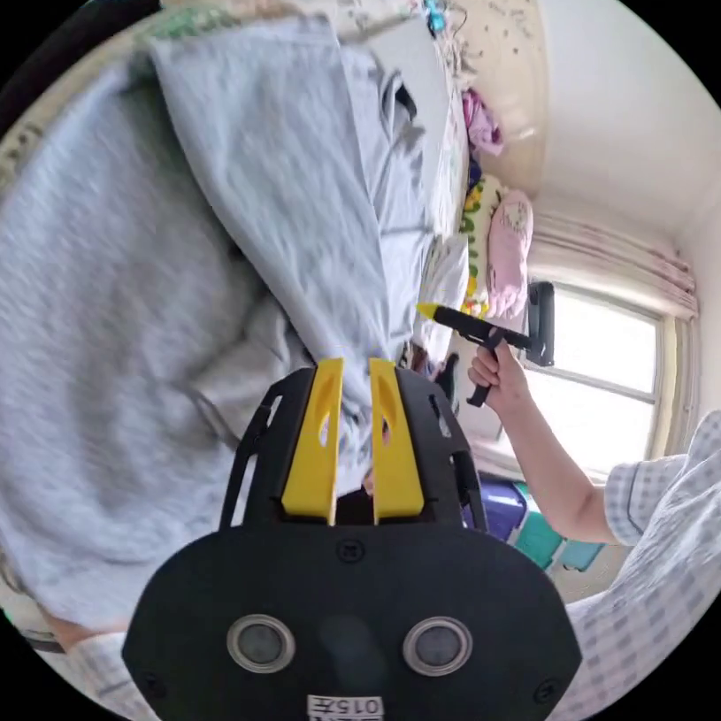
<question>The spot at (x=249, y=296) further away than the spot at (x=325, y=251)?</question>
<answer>no</answer>
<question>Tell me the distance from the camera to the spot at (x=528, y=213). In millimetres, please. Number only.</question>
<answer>1050</answer>
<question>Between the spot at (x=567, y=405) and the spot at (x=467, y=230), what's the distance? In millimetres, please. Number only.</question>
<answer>1425</answer>
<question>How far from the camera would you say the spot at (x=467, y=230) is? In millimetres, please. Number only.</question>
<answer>1082</answer>
